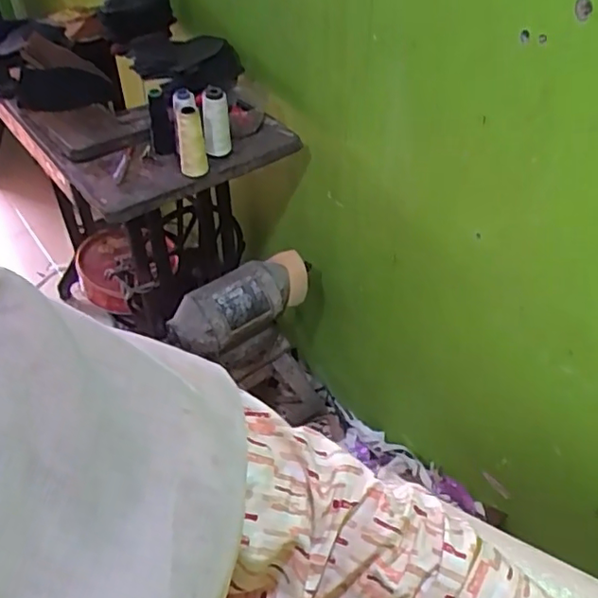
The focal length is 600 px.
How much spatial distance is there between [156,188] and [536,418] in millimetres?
751

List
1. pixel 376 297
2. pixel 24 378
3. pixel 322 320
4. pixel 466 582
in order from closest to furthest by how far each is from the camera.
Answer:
pixel 24 378 → pixel 466 582 → pixel 376 297 → pixel 322 320

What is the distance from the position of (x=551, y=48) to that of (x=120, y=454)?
2.231 ft

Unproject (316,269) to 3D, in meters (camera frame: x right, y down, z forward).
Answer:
(0.040, -0.069, 1.393)

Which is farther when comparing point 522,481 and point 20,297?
point 522,481

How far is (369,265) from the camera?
125.0cm

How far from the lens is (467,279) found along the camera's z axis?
1.045 metres

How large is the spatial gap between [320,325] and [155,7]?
842mm

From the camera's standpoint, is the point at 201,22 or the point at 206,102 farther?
the point at 201,22

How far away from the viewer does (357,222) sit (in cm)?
121.3

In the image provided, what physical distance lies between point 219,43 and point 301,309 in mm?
631

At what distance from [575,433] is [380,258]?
0.478 meters

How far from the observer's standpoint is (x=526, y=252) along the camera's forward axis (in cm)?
90.0

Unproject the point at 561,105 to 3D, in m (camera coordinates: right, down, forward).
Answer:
(0.326, -0.240, 0.748)

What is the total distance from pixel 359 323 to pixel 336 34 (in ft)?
2.003

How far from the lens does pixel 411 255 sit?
113.8cm

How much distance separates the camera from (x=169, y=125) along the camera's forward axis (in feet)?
3.633

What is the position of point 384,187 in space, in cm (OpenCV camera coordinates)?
(16.2, -21.0, 113.9)

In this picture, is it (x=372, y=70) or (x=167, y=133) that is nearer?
(x=372, y=70)

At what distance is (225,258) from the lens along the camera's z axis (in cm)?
147.7

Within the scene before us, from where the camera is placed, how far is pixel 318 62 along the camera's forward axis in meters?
1.076

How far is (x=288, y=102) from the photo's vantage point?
3.877 ft

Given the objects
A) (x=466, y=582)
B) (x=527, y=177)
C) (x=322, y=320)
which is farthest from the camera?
(x=322, y=320)
